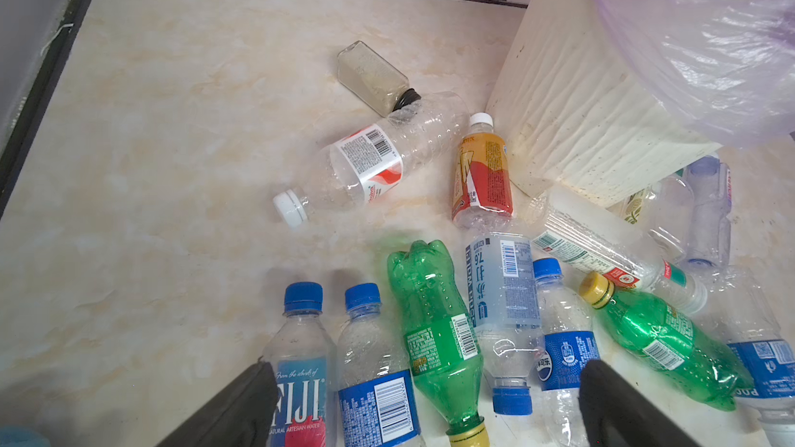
In camera coordinates, the red-and-white label @ (372, 156) has a depth of 30.7 cm.
To line the gripper up with the red-and-white label @ (372, 156), it needs to move 4.8 cm to the left.
